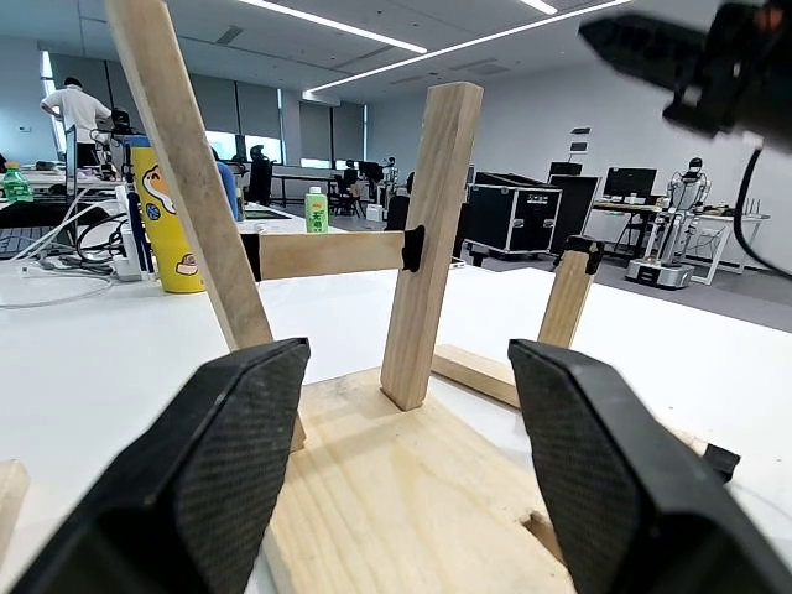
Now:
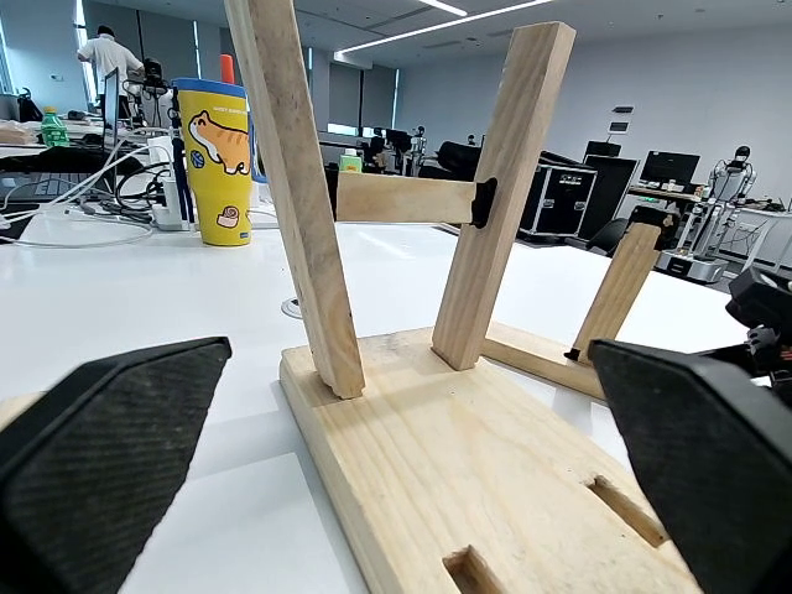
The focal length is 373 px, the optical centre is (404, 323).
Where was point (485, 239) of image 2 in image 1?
[419, 282]
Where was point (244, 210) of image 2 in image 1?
hidden
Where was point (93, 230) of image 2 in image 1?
[51, 286]
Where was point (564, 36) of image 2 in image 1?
[472, 93]
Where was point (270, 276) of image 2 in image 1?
hidden
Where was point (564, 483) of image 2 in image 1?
[499, 523]
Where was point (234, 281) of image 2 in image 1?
[191, 331]
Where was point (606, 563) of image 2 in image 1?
out of view
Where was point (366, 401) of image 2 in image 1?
[307, 454]
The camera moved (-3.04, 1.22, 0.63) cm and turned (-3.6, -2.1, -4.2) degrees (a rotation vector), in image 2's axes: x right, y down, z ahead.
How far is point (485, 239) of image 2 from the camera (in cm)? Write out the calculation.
Match in image 1: (419, 282)
Lens distortion: small
Without the rotation = (419, 282) rotated by (3.6, 2.1, 4.2) degrees = (437, 260)
Parallax in x = 437 − 485 = -48 px
Pixels from centre = 437 − 404 = 33 px
Depth = (focal length × move right − pixels from centre × move ahead) / parallax = (373 × (-3.04) − 33 × 0.63) / (-48) = (-1133.92 − 20.79) / (-48) = -1154.71 / (-48) = 24.1 cm
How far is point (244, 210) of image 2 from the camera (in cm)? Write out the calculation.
Match in image 1: hidden, so can't triangulate
Estimated depth ≈ 55.6 cm
